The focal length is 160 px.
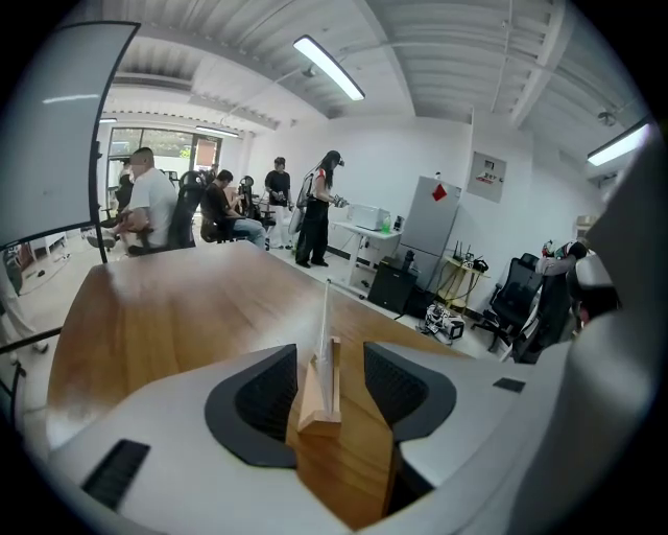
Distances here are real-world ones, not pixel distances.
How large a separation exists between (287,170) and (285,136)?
1055mm

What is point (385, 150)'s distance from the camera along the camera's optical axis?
7.404 ft

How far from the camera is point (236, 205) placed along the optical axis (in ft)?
7.216

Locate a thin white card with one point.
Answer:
(325, 325)

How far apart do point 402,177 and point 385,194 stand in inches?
15.60

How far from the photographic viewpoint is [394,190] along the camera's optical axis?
2340 millimetres

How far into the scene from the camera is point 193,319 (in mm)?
220

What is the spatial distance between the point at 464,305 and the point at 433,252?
792 millimetres

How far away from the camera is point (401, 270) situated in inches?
62.31

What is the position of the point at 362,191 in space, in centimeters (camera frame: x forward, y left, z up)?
(262.9, -56.3, 129.0)

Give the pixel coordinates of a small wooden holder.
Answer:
(316, 403)

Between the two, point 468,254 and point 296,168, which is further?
point 296,168

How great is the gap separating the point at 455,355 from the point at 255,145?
6.179m

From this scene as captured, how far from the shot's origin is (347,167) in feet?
8.830

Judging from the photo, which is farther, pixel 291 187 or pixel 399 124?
pixel 291 187

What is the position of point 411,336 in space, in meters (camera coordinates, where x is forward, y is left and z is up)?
(0.303, -0.175, -0.158)

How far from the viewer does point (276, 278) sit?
0.416 m

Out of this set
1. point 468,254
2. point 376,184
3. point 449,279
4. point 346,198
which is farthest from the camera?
point 346,198

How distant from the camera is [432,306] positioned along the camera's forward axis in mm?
1516
